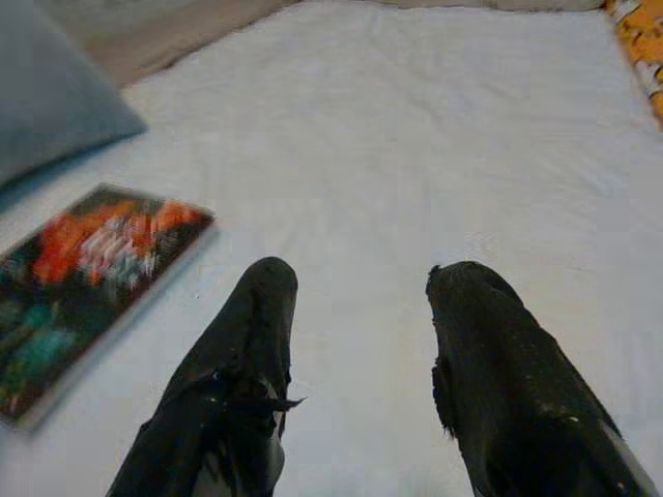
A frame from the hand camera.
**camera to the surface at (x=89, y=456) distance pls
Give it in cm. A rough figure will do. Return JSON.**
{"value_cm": 25}

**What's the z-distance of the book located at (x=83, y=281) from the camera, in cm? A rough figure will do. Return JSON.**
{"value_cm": 33}

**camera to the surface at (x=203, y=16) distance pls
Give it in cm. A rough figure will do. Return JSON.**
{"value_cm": 82}

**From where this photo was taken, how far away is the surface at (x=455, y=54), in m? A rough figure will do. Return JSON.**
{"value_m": 0.72}

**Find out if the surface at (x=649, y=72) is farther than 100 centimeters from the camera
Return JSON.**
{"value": false}

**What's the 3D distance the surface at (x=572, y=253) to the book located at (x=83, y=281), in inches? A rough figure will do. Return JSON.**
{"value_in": 16}

